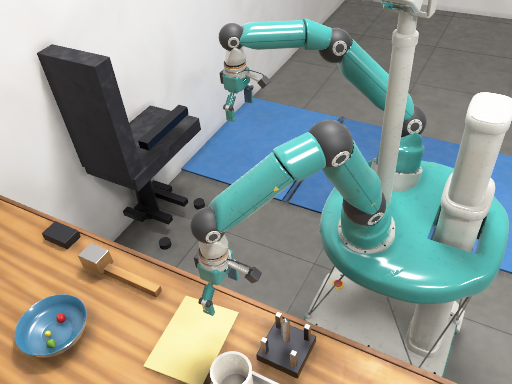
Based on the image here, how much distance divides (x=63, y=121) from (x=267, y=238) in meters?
1.105

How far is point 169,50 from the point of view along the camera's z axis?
2518mm

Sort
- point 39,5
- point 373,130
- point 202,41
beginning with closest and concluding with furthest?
point 39,5 < point 202,41 < point 373,130

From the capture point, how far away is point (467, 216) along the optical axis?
125.3 centimetres

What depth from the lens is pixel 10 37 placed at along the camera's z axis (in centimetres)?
171.6

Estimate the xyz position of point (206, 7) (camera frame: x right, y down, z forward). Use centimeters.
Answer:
(-27.3, -101.8, 270.0)

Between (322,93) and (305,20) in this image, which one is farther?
(322,93)

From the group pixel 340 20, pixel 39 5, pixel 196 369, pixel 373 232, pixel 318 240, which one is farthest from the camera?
pixel 340 20

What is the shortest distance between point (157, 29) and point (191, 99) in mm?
514

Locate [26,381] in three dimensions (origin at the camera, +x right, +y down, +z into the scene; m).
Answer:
(-0.559, 0.461, 1.192)

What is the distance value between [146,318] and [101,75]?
3.008ft

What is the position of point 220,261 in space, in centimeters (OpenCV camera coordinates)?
(-7.3, 14.3, 101.0)

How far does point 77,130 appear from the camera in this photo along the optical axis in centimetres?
202.7

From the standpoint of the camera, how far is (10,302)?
137.1cm

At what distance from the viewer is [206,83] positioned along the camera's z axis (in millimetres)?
2913

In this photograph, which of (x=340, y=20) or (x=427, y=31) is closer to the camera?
(x=427, y=31)

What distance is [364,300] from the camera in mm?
1918

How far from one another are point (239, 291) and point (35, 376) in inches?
45.45

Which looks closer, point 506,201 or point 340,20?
point 506,201

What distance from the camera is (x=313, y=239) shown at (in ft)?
8.067

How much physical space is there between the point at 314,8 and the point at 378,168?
3.039 m

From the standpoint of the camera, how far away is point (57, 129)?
2.014m

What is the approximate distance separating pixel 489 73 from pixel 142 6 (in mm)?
2521
